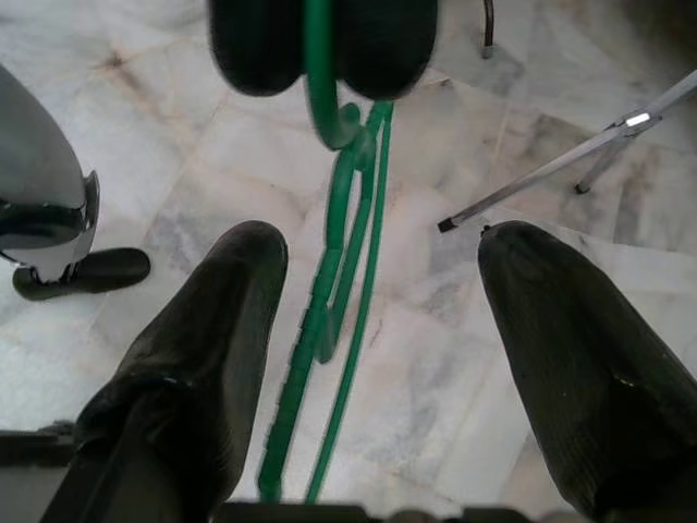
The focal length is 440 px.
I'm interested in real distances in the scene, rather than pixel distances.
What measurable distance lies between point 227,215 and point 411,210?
0.361 meters

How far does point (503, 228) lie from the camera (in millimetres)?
100

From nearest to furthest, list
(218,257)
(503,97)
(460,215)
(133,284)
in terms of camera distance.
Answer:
(218,257) < (133,284) < (460,215) < (503,97)

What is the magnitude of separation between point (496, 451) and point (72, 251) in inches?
28.68

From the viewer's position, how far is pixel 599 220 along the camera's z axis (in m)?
1.013

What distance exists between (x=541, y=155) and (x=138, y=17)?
930 millimetres

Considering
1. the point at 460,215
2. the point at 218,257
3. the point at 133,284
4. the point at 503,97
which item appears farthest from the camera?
the point at 503,97

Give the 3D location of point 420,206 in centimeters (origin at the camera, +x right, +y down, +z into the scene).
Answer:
(14.9, -10.5, 90.6)

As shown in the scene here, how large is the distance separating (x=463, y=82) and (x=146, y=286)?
82.9 cm

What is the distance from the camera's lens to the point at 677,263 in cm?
102.5

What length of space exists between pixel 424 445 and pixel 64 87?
91.7cm

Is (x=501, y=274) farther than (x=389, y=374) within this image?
No

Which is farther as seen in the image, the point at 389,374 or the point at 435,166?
the point at 435,166

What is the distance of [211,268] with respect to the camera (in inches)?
3.02

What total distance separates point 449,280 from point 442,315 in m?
0.073

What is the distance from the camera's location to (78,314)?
2.261 feet

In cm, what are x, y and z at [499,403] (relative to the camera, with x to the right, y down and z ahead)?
(27.9, 26.9, 81.1)

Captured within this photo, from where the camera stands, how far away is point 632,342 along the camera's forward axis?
62 millimetres

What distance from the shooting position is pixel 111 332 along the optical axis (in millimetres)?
691

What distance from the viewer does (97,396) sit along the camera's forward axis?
0.064m

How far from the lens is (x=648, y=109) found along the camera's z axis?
651 mm

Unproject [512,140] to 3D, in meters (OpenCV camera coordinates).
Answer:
(0.383, -0.275, 1.026)

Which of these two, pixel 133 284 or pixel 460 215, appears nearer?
pixel 133 284
